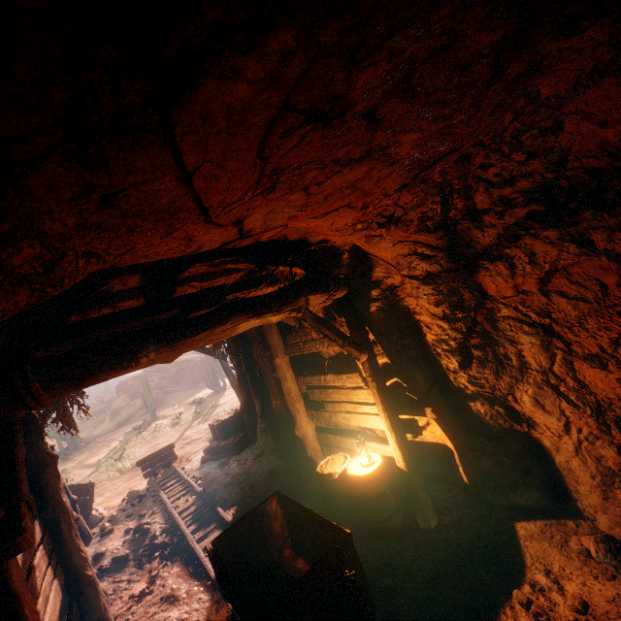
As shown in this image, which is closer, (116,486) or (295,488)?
(295,488)

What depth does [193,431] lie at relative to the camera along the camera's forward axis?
16.5 m

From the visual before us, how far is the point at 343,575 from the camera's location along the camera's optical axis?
2.76 metres

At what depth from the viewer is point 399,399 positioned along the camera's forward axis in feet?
15.4

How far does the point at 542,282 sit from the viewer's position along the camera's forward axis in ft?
10.2

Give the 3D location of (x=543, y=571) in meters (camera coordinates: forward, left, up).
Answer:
(3.46, -2.60, -2.91)

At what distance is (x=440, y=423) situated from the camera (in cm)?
471

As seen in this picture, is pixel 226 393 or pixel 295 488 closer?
pixel 295 488

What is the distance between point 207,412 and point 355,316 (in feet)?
59.5

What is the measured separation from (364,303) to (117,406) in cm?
3720

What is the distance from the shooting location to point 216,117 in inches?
50.3

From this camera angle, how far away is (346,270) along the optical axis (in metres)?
4.25

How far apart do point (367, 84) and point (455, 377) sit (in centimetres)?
368

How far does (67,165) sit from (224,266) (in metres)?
2.77

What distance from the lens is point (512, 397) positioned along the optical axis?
3.79m

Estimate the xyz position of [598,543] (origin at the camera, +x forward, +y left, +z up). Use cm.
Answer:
(337, -312, -253)

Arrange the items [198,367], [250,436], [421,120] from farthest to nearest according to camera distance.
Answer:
[198,367] → [250,436] → [421,120]

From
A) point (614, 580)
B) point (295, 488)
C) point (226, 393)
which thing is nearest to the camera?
point (614, 580)

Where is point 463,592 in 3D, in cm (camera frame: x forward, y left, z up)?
(348, -171, -316)

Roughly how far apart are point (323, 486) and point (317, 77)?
535 cm

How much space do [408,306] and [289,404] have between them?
12.2ft

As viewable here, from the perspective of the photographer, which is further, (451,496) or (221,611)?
(451,496)

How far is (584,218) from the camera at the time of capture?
2.67 meters
